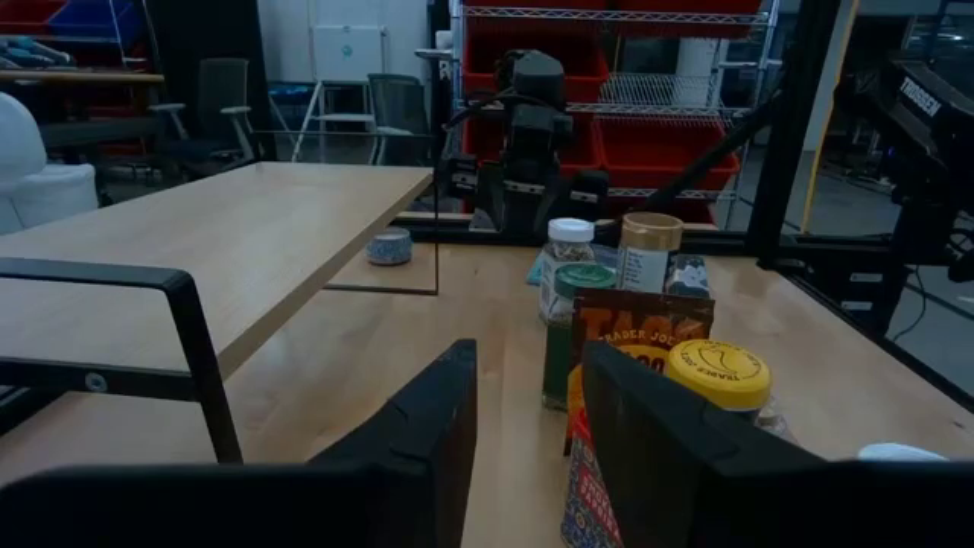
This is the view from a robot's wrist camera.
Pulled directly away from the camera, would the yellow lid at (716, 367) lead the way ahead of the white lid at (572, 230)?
No
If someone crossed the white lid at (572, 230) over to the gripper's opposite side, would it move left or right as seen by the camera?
Left
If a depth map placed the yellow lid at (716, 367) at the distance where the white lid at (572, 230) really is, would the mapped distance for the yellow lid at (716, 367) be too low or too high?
Too high
